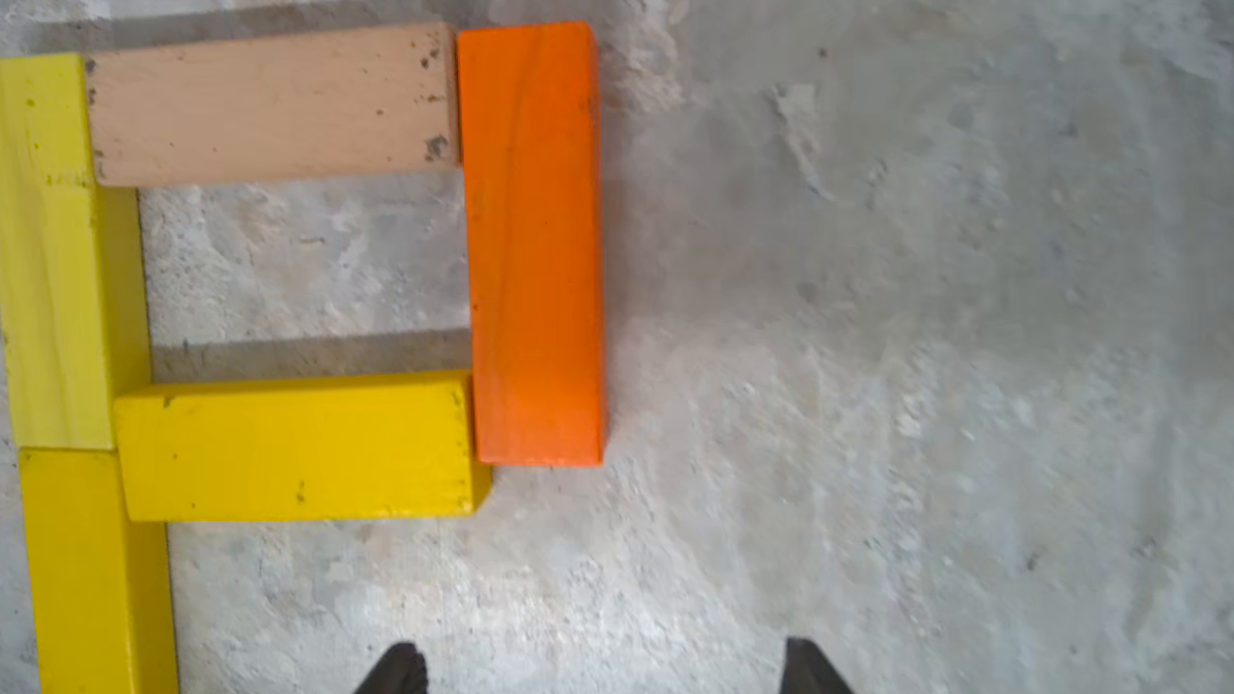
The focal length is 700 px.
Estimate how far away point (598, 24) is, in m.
0.164
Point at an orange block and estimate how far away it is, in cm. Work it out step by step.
Pixel: (528, 110)
Edge pixels: (469, 247), (599, 243)
Size in the image = sqrt((599 - 469)^2 + (247 - 243)^2) = 130 px
Actual size ≈ 2.9 cm
Depth = focal length * actual size / size in the image = 700 * 2.9 / 130 = 15.6 cm
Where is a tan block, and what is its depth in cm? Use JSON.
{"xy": [335, 100], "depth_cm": 15.8}
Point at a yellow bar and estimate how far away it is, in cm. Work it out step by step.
Pixel: (273, 451)
Edge pixels: (300, 382), (306, 518)
Size in the image = sqrt((306 - 300)^2 + (518 - 382)^2) = 136 px
Actual size ≈ 3.1 cm
Depth = focal length * actual size / size in the image = 700 * 3.1 / 136 = 16.0 cm
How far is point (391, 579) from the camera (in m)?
0.184
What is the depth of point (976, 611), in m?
0.161
